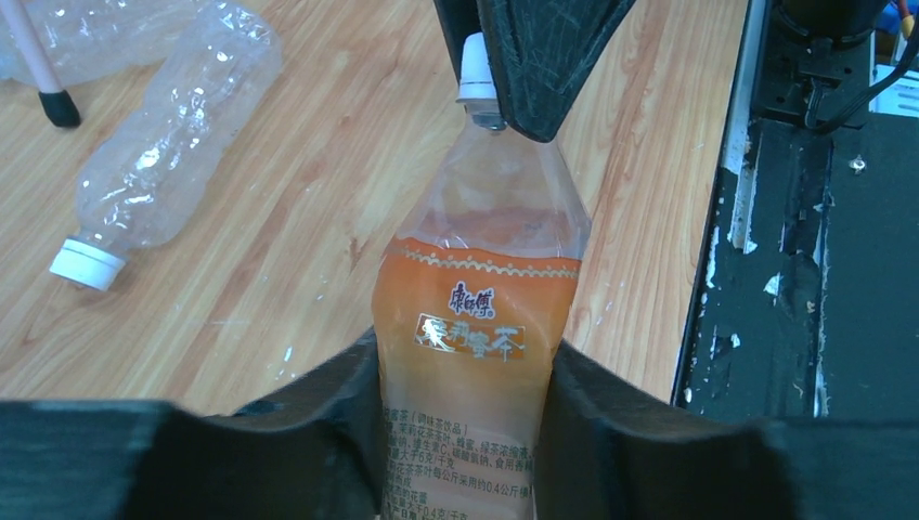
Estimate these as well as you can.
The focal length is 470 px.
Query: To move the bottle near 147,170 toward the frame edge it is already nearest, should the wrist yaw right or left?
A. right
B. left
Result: A.
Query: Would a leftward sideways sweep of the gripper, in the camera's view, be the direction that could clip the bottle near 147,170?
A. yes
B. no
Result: A.
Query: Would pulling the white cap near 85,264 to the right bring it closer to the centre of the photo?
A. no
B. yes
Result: B.
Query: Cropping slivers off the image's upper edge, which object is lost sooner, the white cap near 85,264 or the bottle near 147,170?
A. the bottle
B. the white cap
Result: A.
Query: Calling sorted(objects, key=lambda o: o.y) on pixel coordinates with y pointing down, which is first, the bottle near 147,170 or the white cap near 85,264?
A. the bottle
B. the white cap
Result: A.
